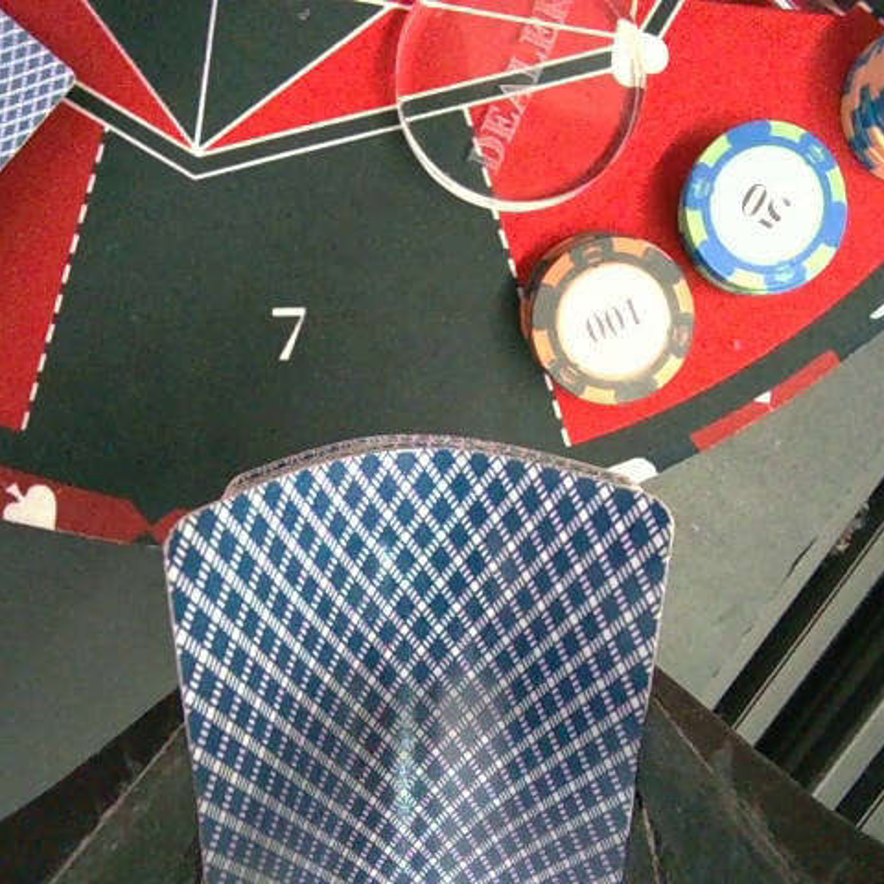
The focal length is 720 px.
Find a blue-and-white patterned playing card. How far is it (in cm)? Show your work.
Position in the image: (417, 617)
Opposite edges: (179, 660), (652, 660)
Apparent size = 652 - 179 = 473 px
Real size ~ 5.0 cm
Distance = focal length * real size / apparent size = 720 * 5.0 / 473 = 7.6 cm
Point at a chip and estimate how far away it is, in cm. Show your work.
Position in the image: (608, 302)
Opposite edges: (610, 236), (610, 404)
Apparent size = 404 - 236 = 168 px
Real size ~ 4.0 cm
Distance = focal length * real size / apparent size = 720 * 4.0 / 168 = 17.1 cm
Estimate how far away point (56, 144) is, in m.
0.175
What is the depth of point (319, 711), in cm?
8.1
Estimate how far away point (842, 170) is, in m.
0.186
